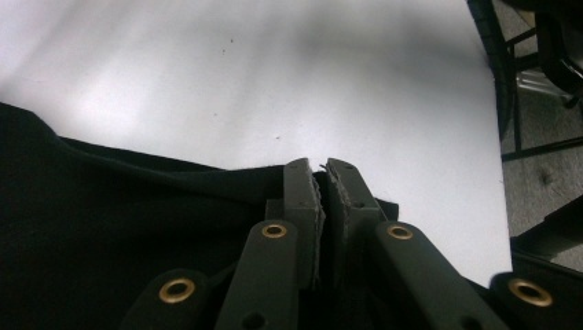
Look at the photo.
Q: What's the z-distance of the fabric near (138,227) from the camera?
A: 0.105 metres.
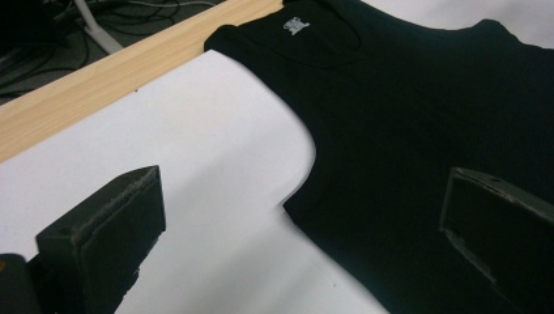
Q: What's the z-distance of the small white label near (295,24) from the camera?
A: 0.343 metres.
